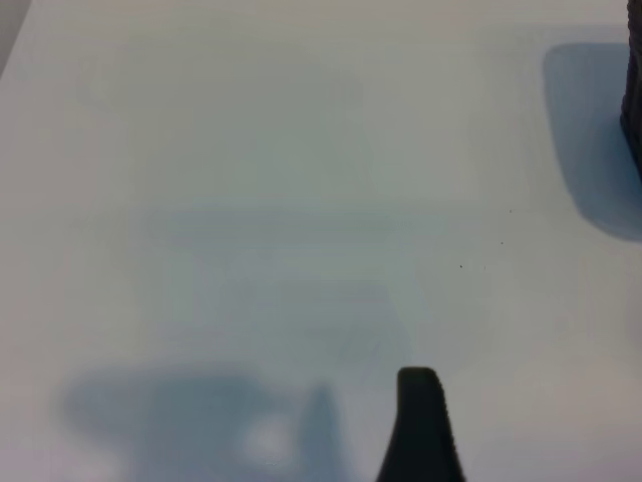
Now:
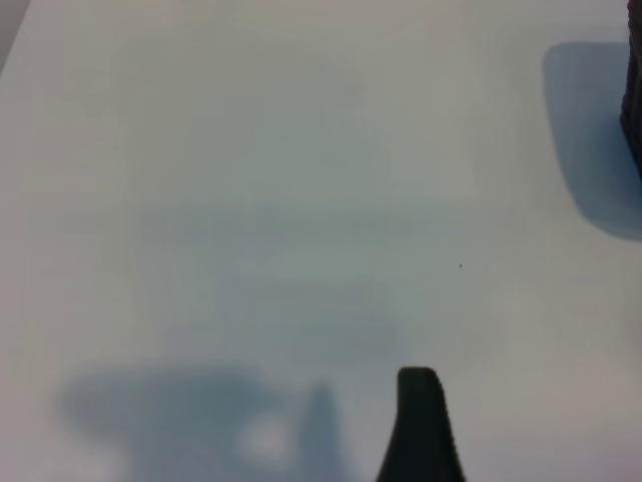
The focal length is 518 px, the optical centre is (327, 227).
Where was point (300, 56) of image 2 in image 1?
[300, 57]
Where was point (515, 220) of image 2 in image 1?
[514, 221]
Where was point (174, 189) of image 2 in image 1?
[174, 190]
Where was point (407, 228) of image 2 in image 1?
[407, 229]
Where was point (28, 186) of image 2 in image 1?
[28, 187]
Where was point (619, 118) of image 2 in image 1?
[619, 119]
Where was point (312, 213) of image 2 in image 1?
[312, 214]
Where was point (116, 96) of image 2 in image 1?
[116, 98]
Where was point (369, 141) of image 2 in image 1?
[369, 142]
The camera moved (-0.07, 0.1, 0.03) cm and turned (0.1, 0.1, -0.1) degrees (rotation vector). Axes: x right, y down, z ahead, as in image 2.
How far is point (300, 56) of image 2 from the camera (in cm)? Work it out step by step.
Same point in image 1: (300, 57)
Lens distortion: small
Without the rotation = (300, 57) rotated by (-0.1, -0.1, 0.1) degrees = (299, 58)
Parallax in y = 58 - 56 = 2 px, too small to triangulate
Depth ≈ 37.0 cm
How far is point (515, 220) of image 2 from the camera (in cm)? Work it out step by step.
Same point in image 1: (514, 221)
Lens distortion: small
Without the rotation = (514, 221) rotated by (-0.1, -0.1, 0.1) degrees = (513, 222)
Parallax in x = 513 - 515 = -2 px, too small to triangulate
Depth ≈ 30.4 cm
